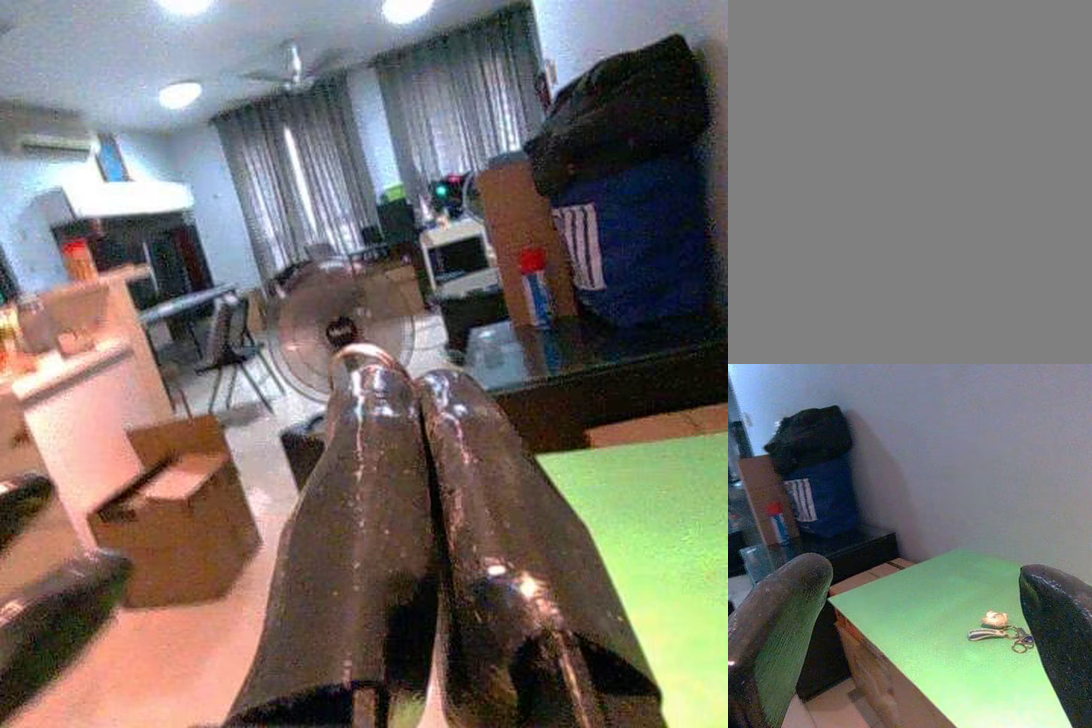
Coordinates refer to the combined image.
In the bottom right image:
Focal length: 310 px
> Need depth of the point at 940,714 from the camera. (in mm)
412 mm.
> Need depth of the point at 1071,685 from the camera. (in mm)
78 mm.
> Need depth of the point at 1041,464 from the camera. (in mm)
613 mm.
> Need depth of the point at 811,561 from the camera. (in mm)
93 mm.
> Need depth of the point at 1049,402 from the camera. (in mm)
562 mm.
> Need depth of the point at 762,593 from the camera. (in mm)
71 mm.
